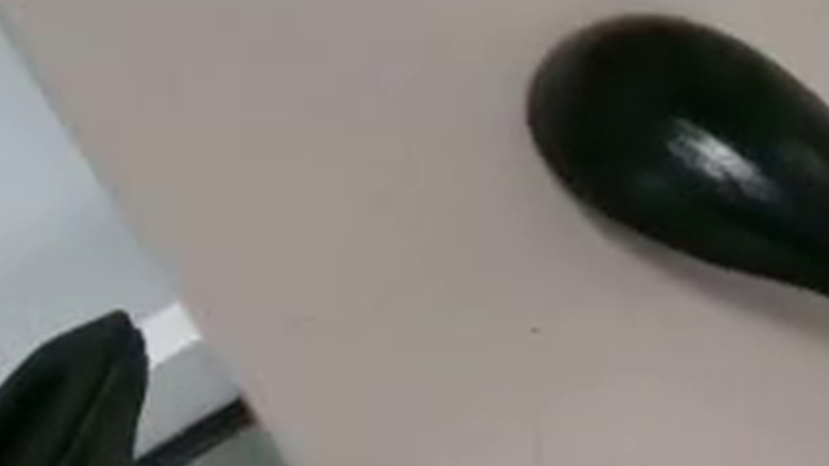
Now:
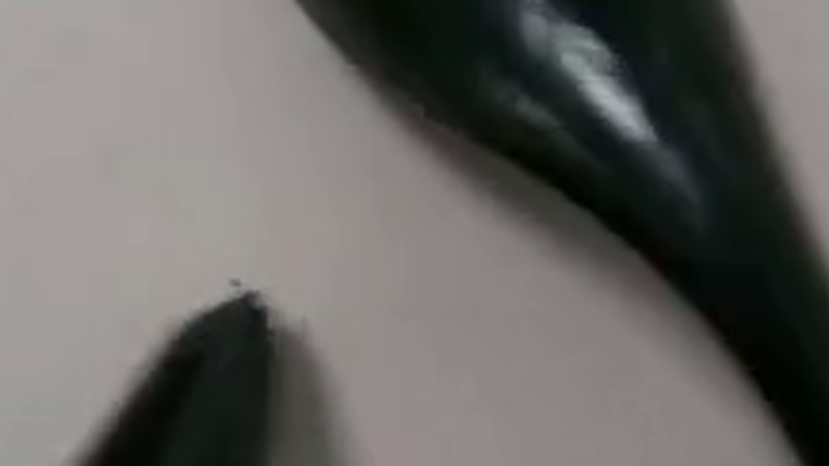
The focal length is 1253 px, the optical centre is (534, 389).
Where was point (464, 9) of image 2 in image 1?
[697, 165]
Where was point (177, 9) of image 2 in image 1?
[468, 151]
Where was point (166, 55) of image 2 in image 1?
[467, 183]
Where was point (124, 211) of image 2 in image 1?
[461, 289]
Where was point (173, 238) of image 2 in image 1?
[496, 304]
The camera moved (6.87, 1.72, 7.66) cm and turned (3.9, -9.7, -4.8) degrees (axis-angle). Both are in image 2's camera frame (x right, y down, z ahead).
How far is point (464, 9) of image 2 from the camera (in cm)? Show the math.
Match in image 1: (697, 165)
Lens distortion: small
With the camera's turn undone = (697, 165) rotated by (-3.9, 9.7, 4.8) degrees = (932, 269)
Shift in x = 932 - 464 = 468 px
Pixels from centre = 932 - 534 = 398 px
Depth = (focal length · move right - pixels from centre · move ahead) / shift = (1253 · 6.87 - 398 · 7.66) / 468 = (8608.11 - 3048.68) / 468 = 5559.43 / 468 = 11.9 cm
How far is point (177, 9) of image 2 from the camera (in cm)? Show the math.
Match in image 1: (468, 151)
Lens distortion: small
With the camera's turn undone = (468, 151) rotated by (-3.9, 9.7, 4.8) degrees = (697, 241)
Shift in x = 697 - 177 = 520 px
Pixels from centre = 697 - 534 = 163 px
Depth = (focal length · move right - pixels from centre · move ahead) / shift = (1253 · 6.87 - 163 · 7.66) / 520 = (8608.11 - 1248.58) / 520 = 7359.53 / 520 = 14.2 cm
